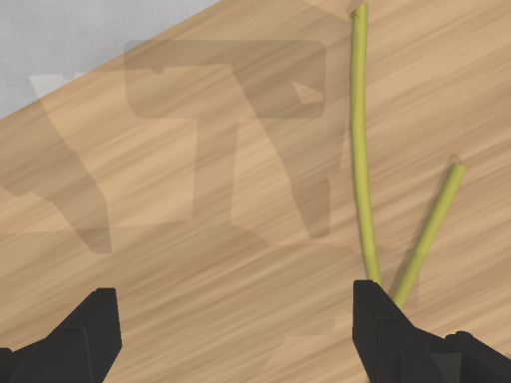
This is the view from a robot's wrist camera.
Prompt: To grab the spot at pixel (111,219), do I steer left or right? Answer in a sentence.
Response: To line up with the spot at pixel (111,219), the gripper must shift left.

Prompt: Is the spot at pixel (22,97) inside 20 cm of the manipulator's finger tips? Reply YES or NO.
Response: YES

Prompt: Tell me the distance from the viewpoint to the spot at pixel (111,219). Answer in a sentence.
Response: The range from the camera to the spot at pixel (111,219) is 18.5 cm.

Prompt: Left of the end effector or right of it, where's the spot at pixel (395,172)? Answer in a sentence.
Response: Relative to the gripper, the spot at pixel (395,172) is on the right.

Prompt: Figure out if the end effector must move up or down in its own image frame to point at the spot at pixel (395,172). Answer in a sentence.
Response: In the camera picture, the jaws need to travel toward the spot at pixel (395,172) by going up.

